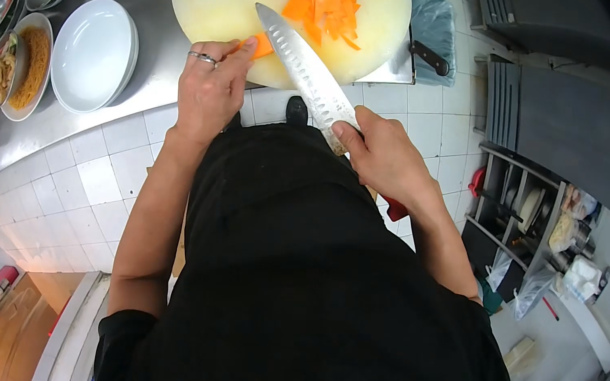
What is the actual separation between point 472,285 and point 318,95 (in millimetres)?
338

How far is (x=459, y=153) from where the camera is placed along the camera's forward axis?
4.741 feet

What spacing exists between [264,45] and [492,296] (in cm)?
222.3

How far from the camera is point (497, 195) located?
1.440 m

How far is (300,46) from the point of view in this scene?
26.5 cm

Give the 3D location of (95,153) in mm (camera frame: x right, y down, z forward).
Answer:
(-1135, -222, 989)

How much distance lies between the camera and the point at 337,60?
1.063 feet

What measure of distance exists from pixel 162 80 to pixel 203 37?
0.152 meters

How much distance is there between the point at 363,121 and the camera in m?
0.278

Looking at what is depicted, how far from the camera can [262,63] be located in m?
0.311

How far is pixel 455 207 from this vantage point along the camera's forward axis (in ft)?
5.320

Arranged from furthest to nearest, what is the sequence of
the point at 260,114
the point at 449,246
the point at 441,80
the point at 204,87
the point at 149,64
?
the point at 260,114
the point at 441,80
the point at 149,64
the point at 449,246
the point at 204,87

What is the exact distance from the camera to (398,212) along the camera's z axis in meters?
0.328

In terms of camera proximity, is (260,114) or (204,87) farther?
(260,114)

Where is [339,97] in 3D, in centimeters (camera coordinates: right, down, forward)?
(4.4, -11.3, 28.7)

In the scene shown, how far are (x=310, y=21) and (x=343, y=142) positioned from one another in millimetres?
182

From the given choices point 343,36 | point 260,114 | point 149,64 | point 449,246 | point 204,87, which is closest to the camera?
point 204,87

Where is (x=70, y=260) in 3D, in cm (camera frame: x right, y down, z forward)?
(-168.2, 49.3, 113.4)

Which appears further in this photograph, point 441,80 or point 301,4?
point 441,80

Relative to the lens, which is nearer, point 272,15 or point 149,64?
point 272,15

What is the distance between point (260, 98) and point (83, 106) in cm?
90.6

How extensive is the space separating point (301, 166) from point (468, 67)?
165.5 cm

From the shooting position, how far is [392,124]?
0.264 m
